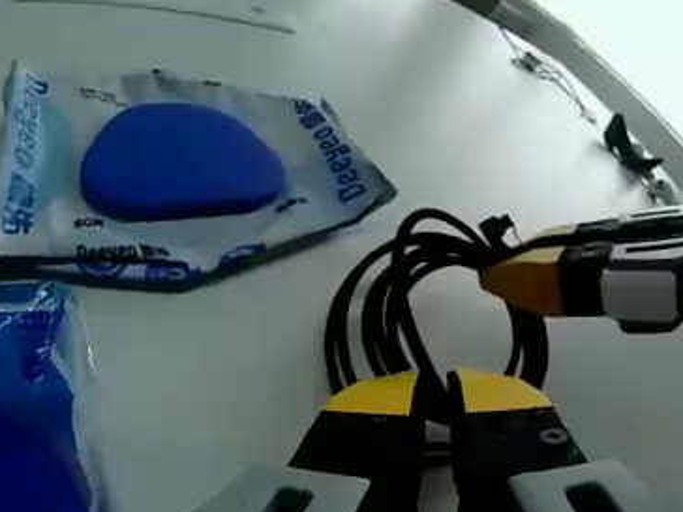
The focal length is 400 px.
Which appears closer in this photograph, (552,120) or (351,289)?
(351,289)

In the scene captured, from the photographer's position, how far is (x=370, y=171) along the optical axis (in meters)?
0.226

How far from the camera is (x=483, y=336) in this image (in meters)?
0.221

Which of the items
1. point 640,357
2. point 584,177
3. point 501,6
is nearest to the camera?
point 640,357

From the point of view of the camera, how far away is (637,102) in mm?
1568

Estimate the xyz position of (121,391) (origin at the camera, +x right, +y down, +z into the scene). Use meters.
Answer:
(-0.083, 0.051, 0.125)

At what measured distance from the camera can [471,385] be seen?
0.102m

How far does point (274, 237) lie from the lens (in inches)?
7.40

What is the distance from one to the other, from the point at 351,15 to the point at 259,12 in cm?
16.9

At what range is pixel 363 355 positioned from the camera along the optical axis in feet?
0.586

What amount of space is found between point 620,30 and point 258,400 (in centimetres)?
246.8

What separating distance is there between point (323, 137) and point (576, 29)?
7.879 feet

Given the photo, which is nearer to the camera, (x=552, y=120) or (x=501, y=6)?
(x=552, y=120)

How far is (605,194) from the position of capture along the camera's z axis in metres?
0.519

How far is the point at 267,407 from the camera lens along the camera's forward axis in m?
0.148

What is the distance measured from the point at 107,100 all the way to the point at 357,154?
0.154 metres

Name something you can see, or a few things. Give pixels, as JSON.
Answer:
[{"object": "black cable coil", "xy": [424, 304]}]

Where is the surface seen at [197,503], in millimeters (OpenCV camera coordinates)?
(-54, 86, 113)
